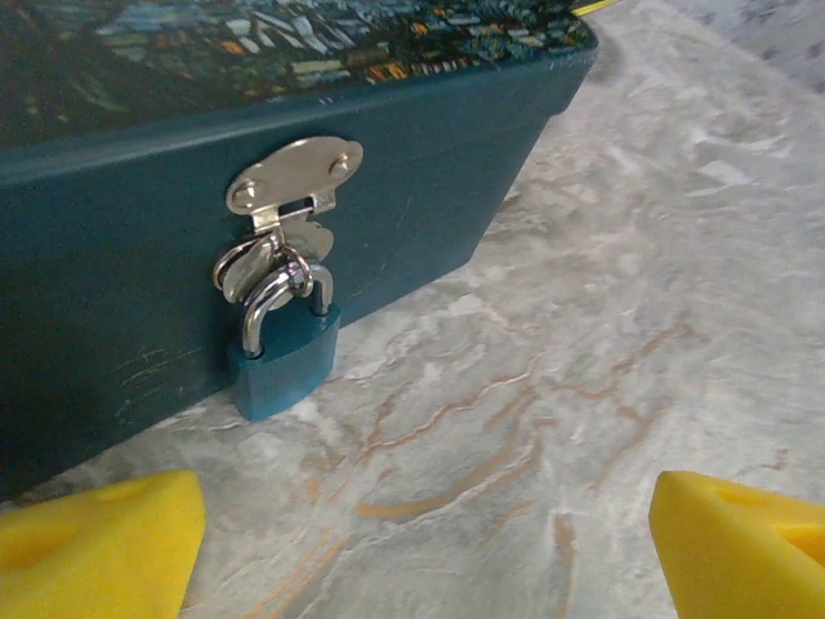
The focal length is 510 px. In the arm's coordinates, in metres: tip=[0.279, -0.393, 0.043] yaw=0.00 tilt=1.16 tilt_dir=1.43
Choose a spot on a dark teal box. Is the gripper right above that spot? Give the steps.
Dark teal box: pixel (117, 258)
Spot straight below the gripper: (393, 535)
Error right in the image ≈ -0.053 m
Error up in the image ≈ 0.015 m
Image right, in the arm's axes = (cos(yaw), sin(yaw)) = (cos(0.00), sin(0.00)) = (1.000, 0.000)
Image up, in the arm's axes = (-sin(yaw), cos(yaw)) = (0.000, 1.000)
Move = error right × image right + error up × image up = -0.053 × (1.000, 0.000) + 0.015 × (0.000, 1.000) = (-0.053, 0.015) m
New position = tip + move = (0.279, -0.393) + (-0.053, 0.015) = (0.226, -0.378) m
Distance to move = √((-0.053)² + 0.015²) = 0.055 m
Lined up (within 0.02 m)? 0.055 ≥ 0.02, so no
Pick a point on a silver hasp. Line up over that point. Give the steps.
Silver hasp: pixel (294, 181)
Spot straight below the gripper: (393, 535)
Error right in the image ≈ -0.033 m
Error up in the image ≈ 0.030 m
Image right, in the arm's axes = (cos(yaw), sin(yaw)) = (cos(0.00), sin(0.00)) = (1.000, 0.000)
Image up, in the arm's axes = (-sin(yaw), cos(yaw)) = (0.000, 1.000)
Move = error right × image right + error up × image up = -0.033 × (1.000, 0.000) + 0.030 × (0.000, 1.000) = (-0.033, 0.030) m
New position = tip + move = (0.279, -0.393) + (-0.033, 0.030) = (0.246, -0.363) m
Distance to move = √((-0.033)² + 0.030²) = 0.045 m
Already lined up (within 0.02 m)? 0.045 ≥ 0.02, so no
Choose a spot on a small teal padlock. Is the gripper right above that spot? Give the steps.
Small teal padlock: pixel (286, 368)
Spot straight below the gripper: (393, 535)
Error right in the image ≈ -0.029 m
Error up in the image ≈ 0.025 m
Image right, in the arm's axes = (cos(yaw), sin(yaw)) = (cos(0.00), sin(0.00)) = (1.000, 0.000)
Image up, in the arm's axes = (-sin(yaw), cos(yaw)) = (0.000, 1.000)
Move = error right × image right + error up × image up = -0.029 × (1.000, 0.000) + 0.025 × (0.000, 1.000) = (-0.029, 0.025) m
New position = tip + move = (0.279, -0.393) + (-0.029, 0.025) = (0.250, -0.368) m
Distance to move = √((-0.029)² + 0.025²) = 0.038 m
Lined up (within 0.02 m)? 0.038 ≥ 0.02, so no
